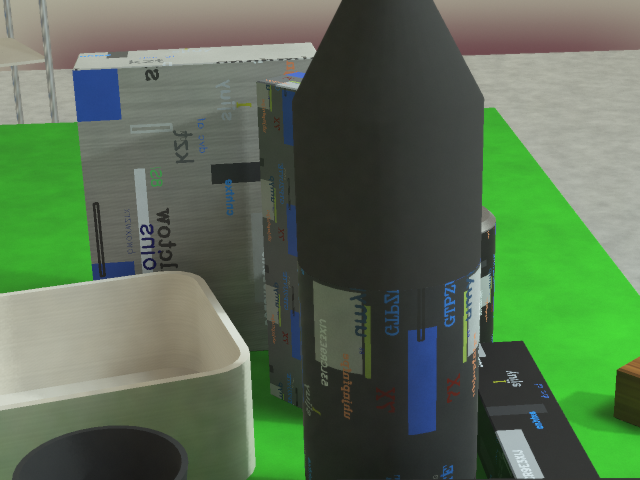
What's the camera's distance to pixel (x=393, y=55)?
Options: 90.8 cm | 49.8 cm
49.8 cm
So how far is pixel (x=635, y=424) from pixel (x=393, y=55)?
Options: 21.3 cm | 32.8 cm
32.8 cm
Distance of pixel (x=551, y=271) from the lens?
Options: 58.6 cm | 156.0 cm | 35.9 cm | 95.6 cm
95.6 cm
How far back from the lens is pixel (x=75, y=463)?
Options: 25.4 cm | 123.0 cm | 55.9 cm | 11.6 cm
55.9 cm
